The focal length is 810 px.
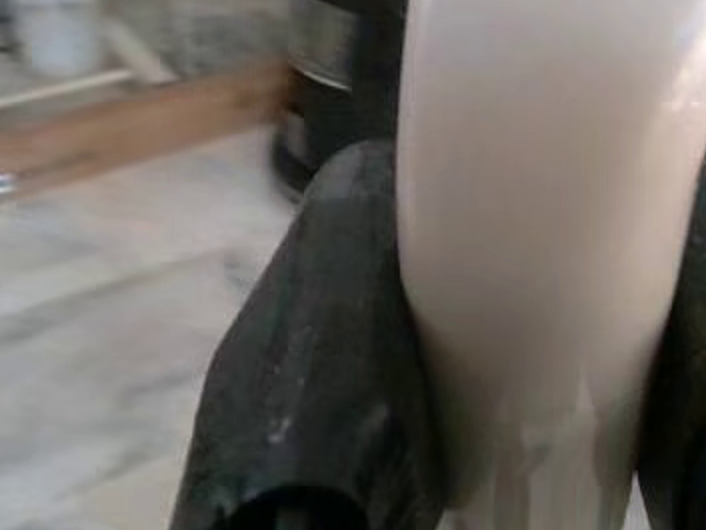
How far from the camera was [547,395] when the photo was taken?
0.06 m

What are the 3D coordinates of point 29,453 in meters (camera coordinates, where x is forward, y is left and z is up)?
(0.941, 0.351, -0.202)

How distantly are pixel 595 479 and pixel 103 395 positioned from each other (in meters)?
0.99

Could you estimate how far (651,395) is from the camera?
0.215ft

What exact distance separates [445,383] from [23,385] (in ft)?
3.36

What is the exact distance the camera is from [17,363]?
3.368 feet

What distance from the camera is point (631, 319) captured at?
2.39 inches

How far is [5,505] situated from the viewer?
2.969ft

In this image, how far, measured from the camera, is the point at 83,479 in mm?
923

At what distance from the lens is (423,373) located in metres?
0.06

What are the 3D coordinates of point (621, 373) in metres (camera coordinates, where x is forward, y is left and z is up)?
(0.063, -0.021, -0.008)

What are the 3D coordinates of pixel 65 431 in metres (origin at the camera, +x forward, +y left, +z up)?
(0.961, 0.321, -0.183)

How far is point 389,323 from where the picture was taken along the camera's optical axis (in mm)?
62

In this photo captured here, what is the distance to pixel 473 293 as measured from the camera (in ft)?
0.20
